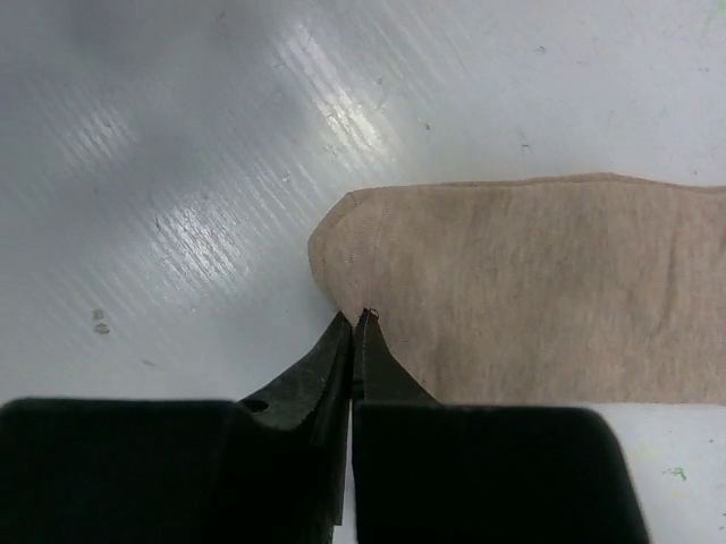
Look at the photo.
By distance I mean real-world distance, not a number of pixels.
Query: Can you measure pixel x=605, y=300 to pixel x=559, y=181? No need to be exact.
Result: 5 cm
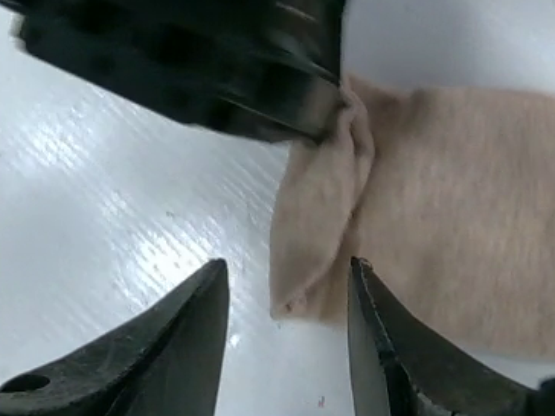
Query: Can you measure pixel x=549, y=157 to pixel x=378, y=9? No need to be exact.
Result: 7 cm
